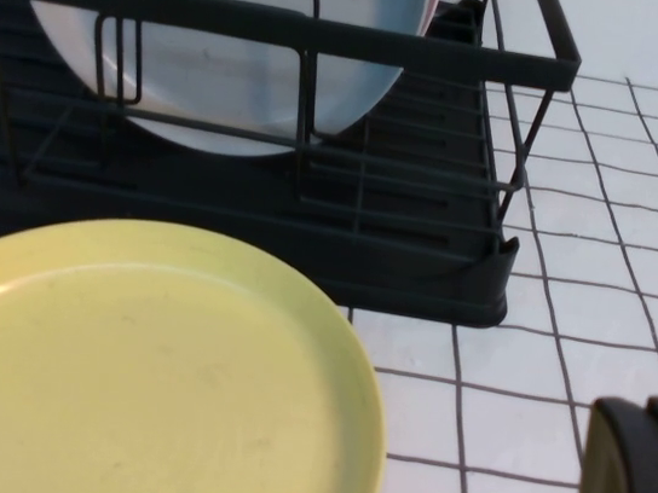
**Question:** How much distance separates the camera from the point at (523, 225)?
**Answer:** approximately 40.9 centimetres

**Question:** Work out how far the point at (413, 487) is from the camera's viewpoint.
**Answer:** approximately 27.9 centimetres

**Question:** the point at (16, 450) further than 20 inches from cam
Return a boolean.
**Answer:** false

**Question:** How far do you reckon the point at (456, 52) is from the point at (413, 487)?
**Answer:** approximately 16.2 centimetres

